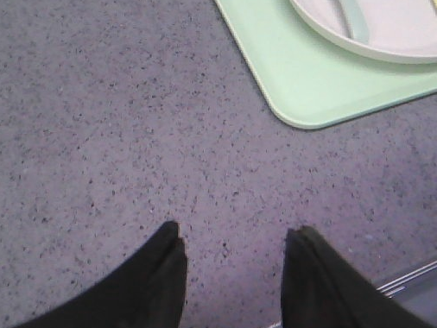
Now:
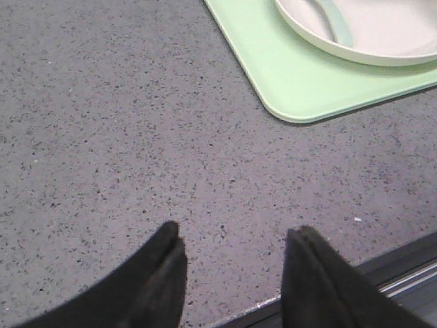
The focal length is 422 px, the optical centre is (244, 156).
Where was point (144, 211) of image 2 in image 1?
[141, 226]
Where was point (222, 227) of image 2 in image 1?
[224, 245]
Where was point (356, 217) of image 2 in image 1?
[367, 235]
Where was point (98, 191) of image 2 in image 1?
[93, 204]
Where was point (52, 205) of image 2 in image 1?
[43, 220]
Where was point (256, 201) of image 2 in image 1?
[260, 216]
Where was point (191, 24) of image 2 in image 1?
[192, 12]
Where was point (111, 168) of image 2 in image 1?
[106, 179]
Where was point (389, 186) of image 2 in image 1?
[403, 200]
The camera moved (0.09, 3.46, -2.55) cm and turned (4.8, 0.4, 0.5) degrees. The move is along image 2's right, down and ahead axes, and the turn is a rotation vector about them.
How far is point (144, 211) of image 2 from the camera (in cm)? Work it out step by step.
Same point in image 1: (141, 226)
Lens distortion: small
Corrected for the turn = (141, 226) rotated by (-4.8, -0.4, -0.5) degrees = (137, 264)
Disparity in y = 264 - 211 = 53 px
Pixels from centre = 264 - 156 = 108 px
Depth = (focal length · move down - pixels from centre · move ahead) / disparity = (422 · 3.46 - 108 · (-2.55)) / 53 = (1460.12 - (-275.4)) / 53 = 1735.52 / 53 = 32.7 cm
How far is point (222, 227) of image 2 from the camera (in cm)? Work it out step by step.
Same point in image 1: (224, 245)
Lens distortion: small
Corrected for the turn = (224, 245) rotated by (-4.8, -0.4, -0.5) degrees = (222, 283)
Disparity in y = 283 - 227 = 56 px
Pixels from centre = 283 - 156 = 127 px
Depth = (focal length · move down - pixels from centre · move ahead) / disparity = (422 · 3.46 - 127 · (-2.55)) / 56 = (1460.12 - (-323.85)) / 56 = 1783.97 / 56 = 31.9 cm
